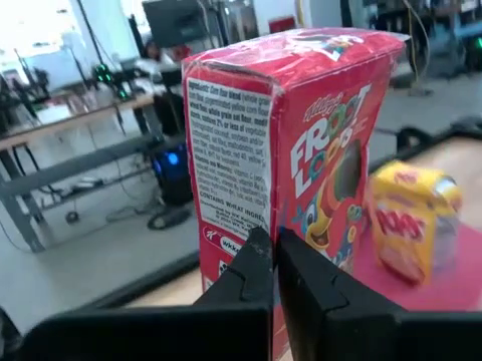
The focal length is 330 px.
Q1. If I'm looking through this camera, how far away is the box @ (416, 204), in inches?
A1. 10.3 in

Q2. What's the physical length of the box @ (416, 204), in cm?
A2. 10.1 cm

